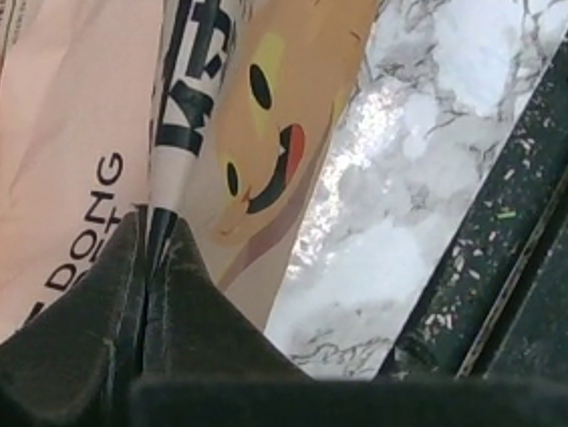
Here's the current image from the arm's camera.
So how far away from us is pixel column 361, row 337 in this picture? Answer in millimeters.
304 millimeters.
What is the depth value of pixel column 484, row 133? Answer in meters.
0.327 meters.
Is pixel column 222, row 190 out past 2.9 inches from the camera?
Yes.
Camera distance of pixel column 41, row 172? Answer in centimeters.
17.2 centimeters.
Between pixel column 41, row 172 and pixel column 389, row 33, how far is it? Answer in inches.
7.4 inches.
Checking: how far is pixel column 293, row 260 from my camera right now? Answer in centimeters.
29.9 centimeters.
